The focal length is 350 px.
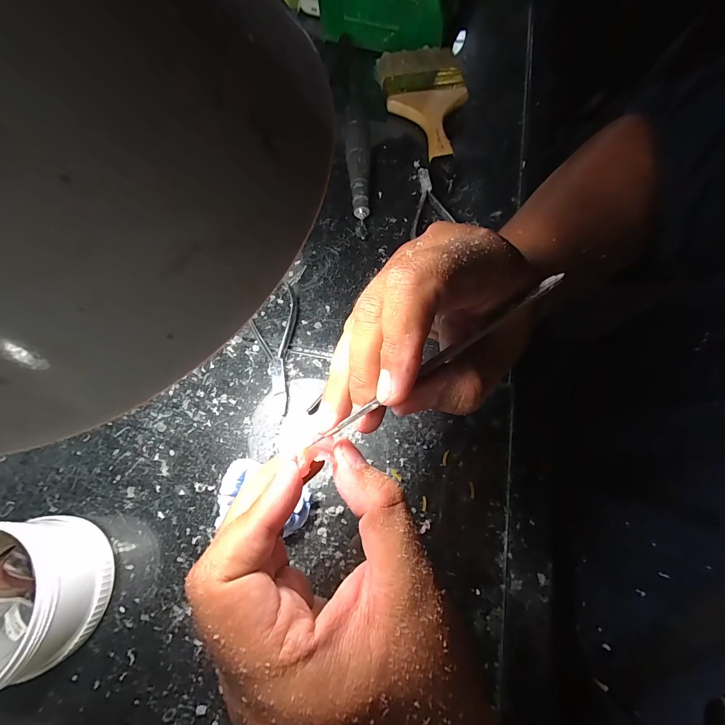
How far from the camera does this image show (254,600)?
11.9 cm

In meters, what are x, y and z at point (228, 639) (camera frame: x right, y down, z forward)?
(-0.043, 0.090, 0.112)

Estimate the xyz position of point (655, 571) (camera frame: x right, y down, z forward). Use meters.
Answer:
(0.182, 0.130, 0.217)

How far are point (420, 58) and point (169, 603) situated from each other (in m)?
0.61

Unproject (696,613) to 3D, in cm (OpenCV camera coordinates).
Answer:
(18.2, 13.7, 19.0)

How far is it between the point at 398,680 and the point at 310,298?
0.28m

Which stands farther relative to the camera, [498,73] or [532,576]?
[498,73]

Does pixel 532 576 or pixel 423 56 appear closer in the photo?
pixel 532 576

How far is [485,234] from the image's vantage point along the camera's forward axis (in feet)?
0.51

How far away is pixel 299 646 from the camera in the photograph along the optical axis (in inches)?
4.61

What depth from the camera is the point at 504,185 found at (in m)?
0.38

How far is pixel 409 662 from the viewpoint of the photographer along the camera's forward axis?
12.8 centimetres

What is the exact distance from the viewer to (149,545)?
0.26 m

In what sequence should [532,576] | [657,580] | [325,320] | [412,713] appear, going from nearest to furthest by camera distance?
[412,713], [657,580], [532,576], [325,320]

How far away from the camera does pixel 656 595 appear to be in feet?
0.70

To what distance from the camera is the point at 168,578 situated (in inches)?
9.87

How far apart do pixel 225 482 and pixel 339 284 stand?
200 mm

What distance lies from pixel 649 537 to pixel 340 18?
64.3 cm

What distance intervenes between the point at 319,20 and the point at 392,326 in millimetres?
576

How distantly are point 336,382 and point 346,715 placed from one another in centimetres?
12.1

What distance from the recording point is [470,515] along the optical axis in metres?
0.27

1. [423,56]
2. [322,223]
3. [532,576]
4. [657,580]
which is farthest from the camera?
[423,56]

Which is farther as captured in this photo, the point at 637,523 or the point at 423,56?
the point at 423,56
